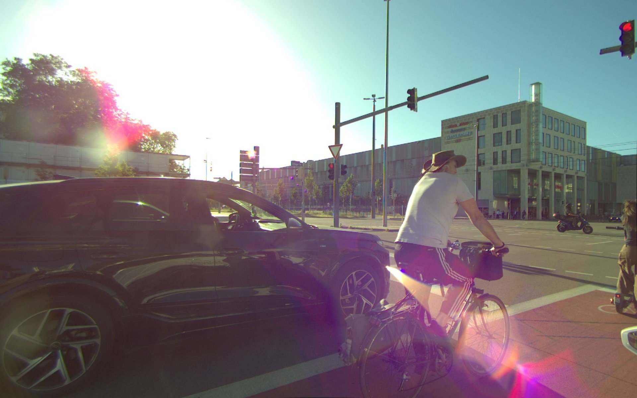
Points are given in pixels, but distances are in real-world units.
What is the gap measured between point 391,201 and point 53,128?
2473 inches

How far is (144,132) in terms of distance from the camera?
65151 millimetres

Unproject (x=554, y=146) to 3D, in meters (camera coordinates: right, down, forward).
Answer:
(47.70, -10.72, 66.74)

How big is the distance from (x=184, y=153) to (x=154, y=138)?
2262cm

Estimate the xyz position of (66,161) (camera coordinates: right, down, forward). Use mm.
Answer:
(-30874, -4639, 39682)

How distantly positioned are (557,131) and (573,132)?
24.1 feet

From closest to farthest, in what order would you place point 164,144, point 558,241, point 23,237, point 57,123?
point 23,237 < point 558,241 < point 57,123 < point 164,144

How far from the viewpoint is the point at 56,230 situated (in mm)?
2539

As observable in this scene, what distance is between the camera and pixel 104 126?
52.4 metres

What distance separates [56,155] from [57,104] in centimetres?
1131

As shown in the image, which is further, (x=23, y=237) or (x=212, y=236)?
(x=212, y=236)

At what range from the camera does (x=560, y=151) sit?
2681 inches

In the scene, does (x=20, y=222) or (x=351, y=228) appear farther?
(x=351, y=228)

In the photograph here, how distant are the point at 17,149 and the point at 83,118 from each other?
17504 mm

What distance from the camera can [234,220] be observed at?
4788 mm

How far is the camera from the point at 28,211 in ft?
8.26

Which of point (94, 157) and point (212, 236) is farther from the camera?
point (94, 157)

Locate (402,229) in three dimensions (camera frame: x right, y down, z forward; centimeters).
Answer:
(57, 19, 228)

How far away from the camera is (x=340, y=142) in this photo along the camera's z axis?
52.9 ft

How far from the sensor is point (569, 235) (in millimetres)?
15635

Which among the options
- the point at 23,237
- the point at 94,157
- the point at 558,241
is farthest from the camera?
the point at 94,157

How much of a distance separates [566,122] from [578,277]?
8084 centimetres

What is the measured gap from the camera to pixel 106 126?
52.8 meters
